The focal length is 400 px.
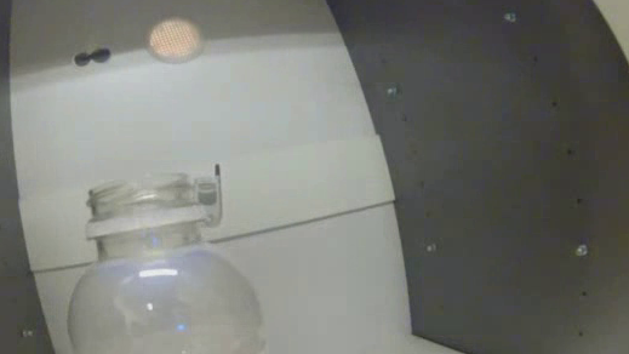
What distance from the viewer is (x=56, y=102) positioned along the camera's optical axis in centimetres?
31.4

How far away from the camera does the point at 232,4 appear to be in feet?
1.306

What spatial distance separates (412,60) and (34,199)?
38.0 centimetres

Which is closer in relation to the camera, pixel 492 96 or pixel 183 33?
pixel 492 96

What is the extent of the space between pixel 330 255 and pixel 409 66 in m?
0.219

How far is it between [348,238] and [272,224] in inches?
3.23

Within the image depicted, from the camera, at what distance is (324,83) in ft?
1.358

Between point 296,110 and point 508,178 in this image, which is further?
point 296,110

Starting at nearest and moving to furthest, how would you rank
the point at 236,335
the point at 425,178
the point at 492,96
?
the point at 236,335
the point at 492,96
the point at 425,178

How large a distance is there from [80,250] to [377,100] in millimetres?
341

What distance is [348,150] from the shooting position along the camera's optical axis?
1.334 feet

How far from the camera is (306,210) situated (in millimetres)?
382

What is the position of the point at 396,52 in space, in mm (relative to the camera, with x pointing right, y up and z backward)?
(86, 132, -351)

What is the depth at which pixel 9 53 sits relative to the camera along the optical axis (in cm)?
29.6

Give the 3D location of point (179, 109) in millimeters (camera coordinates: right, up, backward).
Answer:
(-128, 76, -357)

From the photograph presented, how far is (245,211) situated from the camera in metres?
0.361

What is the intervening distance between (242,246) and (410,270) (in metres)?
0.183

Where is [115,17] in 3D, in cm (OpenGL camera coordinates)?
(-20.1, 20.5, -35.0)

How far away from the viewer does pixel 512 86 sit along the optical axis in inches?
9.59

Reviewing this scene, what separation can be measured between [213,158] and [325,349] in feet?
0.818

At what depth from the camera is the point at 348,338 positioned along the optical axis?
378 mm

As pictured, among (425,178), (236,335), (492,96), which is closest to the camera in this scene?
(236,335)

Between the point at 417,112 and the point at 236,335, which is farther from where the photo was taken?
the point at 417,112
